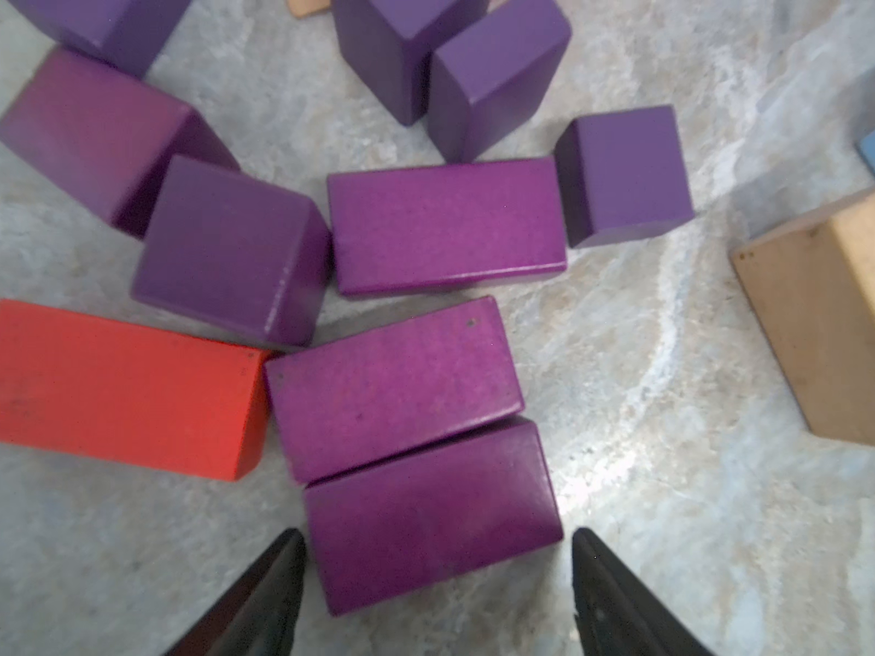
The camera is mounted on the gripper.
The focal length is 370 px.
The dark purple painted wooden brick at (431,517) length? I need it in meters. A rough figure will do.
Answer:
Approx. 0.06 m
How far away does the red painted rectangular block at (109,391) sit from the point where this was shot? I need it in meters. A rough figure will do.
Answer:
Approx. 0.08 m
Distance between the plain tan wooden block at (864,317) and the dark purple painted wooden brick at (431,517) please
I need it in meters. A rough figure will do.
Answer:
Approx. 0.11 m
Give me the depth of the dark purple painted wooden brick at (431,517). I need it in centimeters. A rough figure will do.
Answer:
Approx. 9 cm
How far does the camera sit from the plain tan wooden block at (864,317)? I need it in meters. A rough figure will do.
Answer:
Approx. 0.09 m
